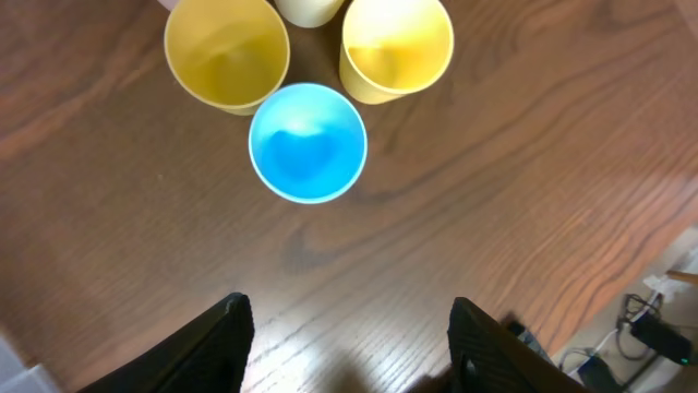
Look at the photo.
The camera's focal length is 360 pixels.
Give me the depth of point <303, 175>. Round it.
12 inches
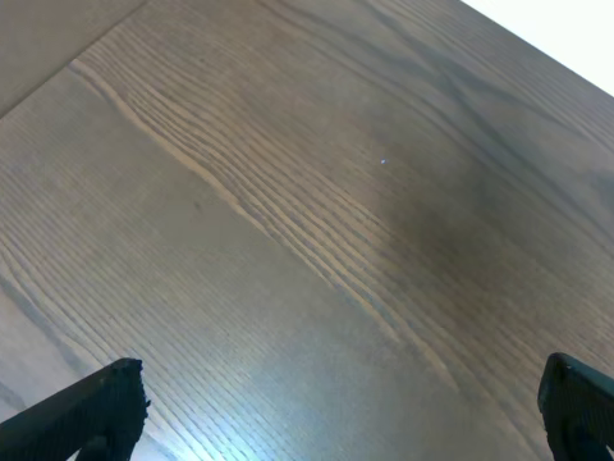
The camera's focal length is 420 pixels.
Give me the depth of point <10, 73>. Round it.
18 inches
